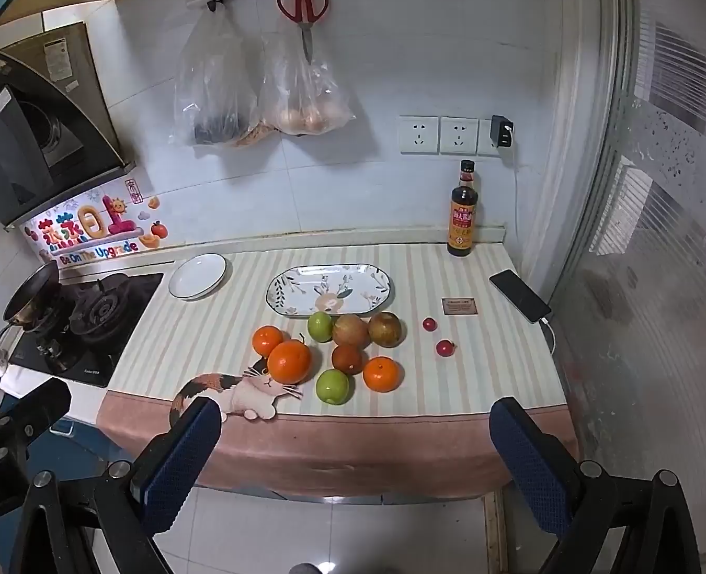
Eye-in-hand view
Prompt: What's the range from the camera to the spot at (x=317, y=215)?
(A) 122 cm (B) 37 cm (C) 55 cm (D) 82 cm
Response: D

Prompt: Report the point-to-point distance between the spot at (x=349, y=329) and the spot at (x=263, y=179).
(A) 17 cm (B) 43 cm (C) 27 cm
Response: B

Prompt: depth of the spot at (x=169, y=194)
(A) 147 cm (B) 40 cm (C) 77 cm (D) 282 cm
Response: C

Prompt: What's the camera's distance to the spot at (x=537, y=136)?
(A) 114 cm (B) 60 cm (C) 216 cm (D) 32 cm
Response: B

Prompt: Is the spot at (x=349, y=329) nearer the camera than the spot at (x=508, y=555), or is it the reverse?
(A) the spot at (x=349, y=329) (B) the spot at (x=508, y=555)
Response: A

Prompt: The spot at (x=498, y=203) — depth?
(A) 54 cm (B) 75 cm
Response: B

